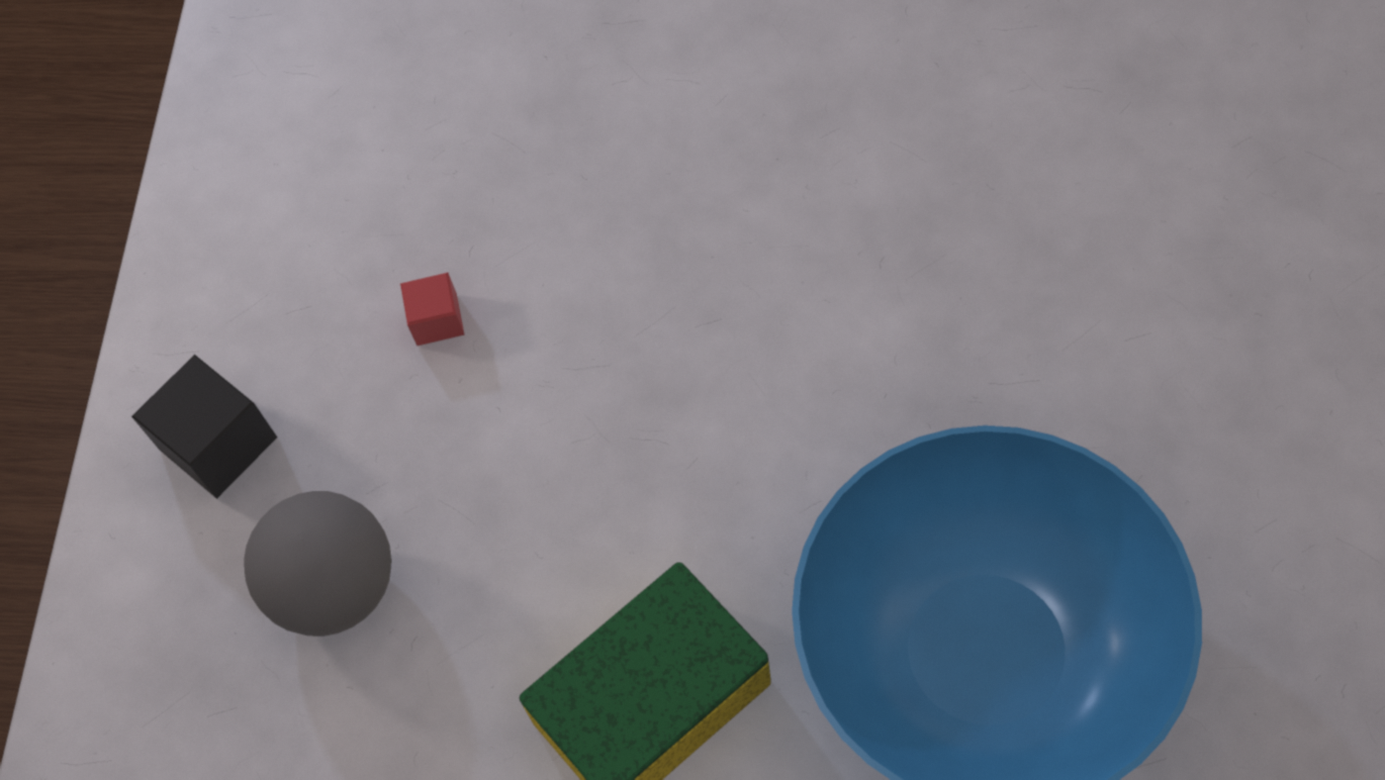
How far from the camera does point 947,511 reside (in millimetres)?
842

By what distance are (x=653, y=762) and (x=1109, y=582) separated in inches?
8.71

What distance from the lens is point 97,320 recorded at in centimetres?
182.7

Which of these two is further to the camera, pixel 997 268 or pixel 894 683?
pixel 997 268

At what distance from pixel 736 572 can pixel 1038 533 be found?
0.141 meters

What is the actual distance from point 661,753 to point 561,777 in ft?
0.204

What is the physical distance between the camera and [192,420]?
2.844ft

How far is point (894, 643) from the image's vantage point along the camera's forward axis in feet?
2.729

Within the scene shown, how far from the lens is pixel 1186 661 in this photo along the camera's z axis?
0.769 meters

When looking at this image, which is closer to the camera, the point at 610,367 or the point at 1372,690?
the point at 1372,690

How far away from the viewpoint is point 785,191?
94.7 cm

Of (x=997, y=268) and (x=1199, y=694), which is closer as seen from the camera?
(x=1199, y=694)

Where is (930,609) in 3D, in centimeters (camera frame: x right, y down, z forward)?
(10.9, 10.1, 83.9)

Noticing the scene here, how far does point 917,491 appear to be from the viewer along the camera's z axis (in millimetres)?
835

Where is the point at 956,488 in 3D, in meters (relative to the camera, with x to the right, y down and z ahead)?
(0.121, 0.045, 0.838)

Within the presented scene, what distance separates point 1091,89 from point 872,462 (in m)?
0.273

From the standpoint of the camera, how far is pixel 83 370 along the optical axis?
5.916ft
